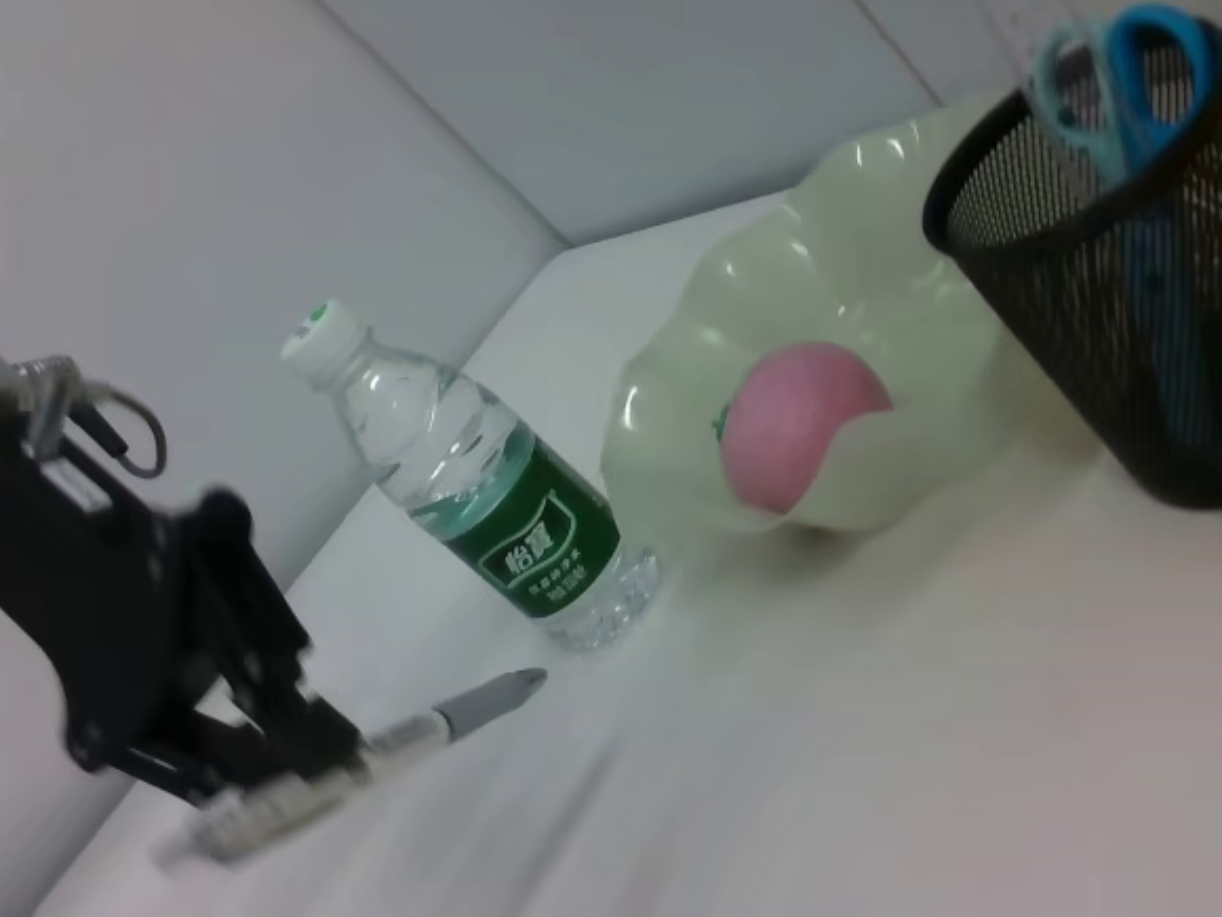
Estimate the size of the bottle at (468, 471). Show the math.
Actual size ≈ 18.0 cm
Edge pixels: (308, 319), (629, 624)
Size in pixels = √((629 − 308)² + (624 − 319)²) = 443 px
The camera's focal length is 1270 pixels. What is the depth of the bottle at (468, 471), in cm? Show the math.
Depth = focal length × actual size ÷ size in pixels = 1270 × 18.0 ÷ 443 = 51.6 cm
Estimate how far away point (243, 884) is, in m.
0.63
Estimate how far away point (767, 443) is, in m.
0.45
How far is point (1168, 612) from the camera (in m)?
0.34
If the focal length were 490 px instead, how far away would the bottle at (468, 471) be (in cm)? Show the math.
Depth = focal length × actual size ÷ size in pixels = 490 × 18.0 ÷ 443 = 19.9 cm
